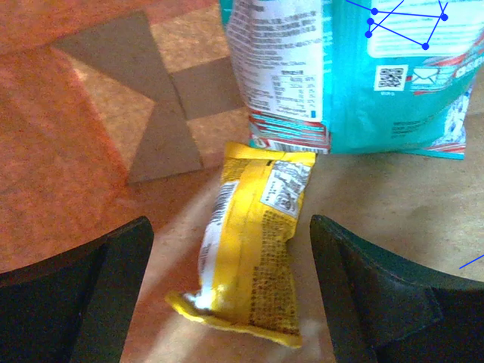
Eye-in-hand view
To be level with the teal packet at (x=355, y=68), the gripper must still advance 4.4 cm.
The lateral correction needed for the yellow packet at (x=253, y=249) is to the right.
